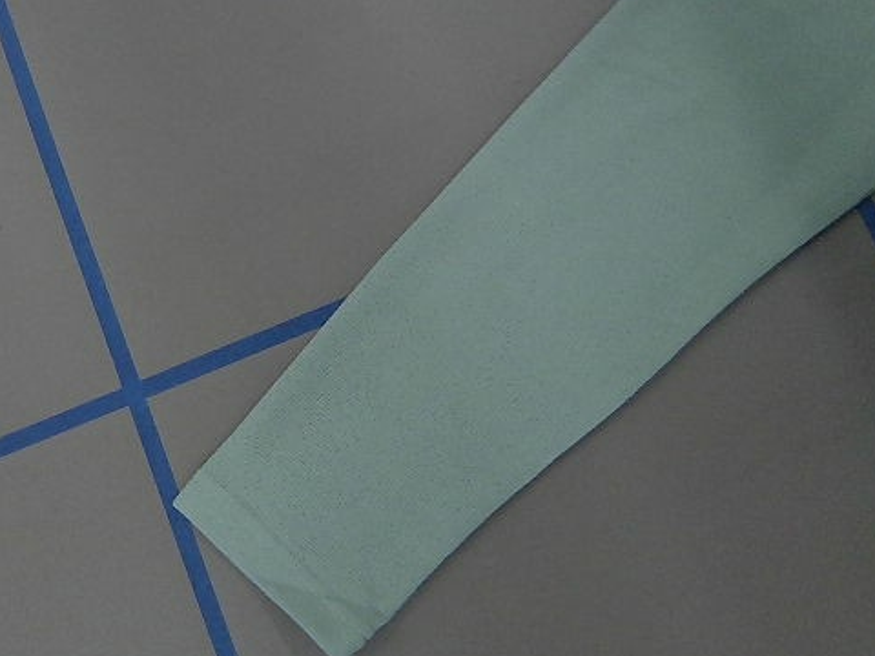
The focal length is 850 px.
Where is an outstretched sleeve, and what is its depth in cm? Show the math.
Location: (589, 285)
Edge pixels: (500, 127), (717, 314)
Span in the image = sqrt((717 - 500)**2 + (314 - 127)**2) = 286 px
Real span ~ 15.1 cm
Distance from the camera = focal length * real span / span in the image = 850 * 15.1 / 286 = 44.9 cm
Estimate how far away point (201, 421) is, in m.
0.452
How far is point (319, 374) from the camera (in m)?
0.452
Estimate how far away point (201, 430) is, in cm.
45.1
